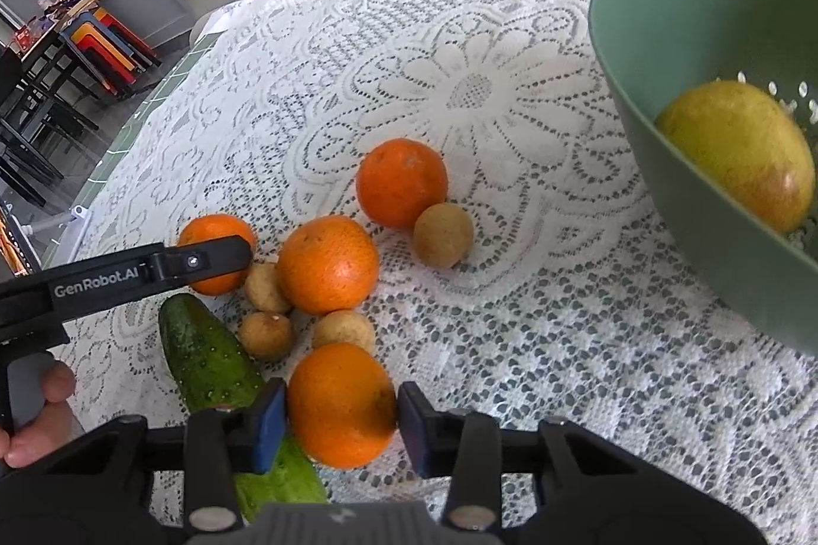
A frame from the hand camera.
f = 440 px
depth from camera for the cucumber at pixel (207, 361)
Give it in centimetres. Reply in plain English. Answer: The cucumber at pixel (207, 361) lies at roughly 19.4cm from the camera.
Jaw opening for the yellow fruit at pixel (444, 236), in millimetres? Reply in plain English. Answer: Side to side, the width of the yellow fruit at pixel (444, 236) is about 26mm.
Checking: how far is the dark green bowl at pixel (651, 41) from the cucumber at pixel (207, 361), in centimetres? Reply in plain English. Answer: As the crow flies, the dark green bowl at pixel (651, 41) to the cucumber at pixel (207, 361) is 24.8cm.
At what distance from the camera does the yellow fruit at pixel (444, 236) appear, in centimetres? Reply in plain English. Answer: In camera coordinates, the yellow fruit at pixel (444, 236) has a depth of 18.1cm.
